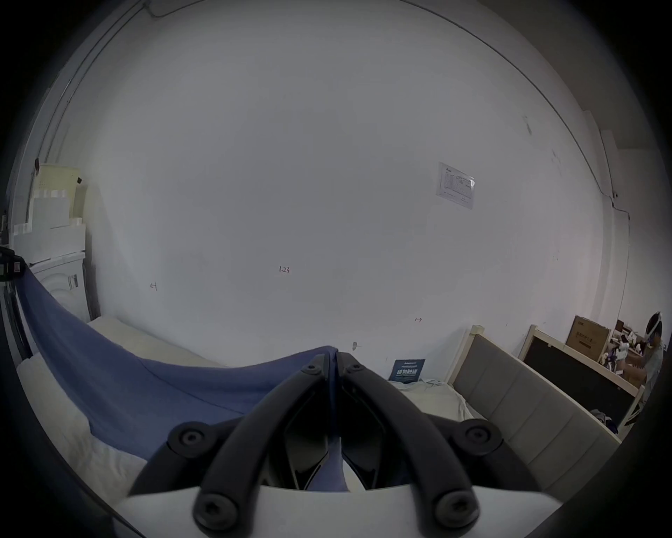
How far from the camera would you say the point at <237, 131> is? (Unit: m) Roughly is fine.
The camera is 0.61 m from the point at <237, 131>.
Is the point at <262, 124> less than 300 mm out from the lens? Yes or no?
No
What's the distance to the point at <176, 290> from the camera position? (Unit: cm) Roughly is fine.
Somewhere near 70 cm.
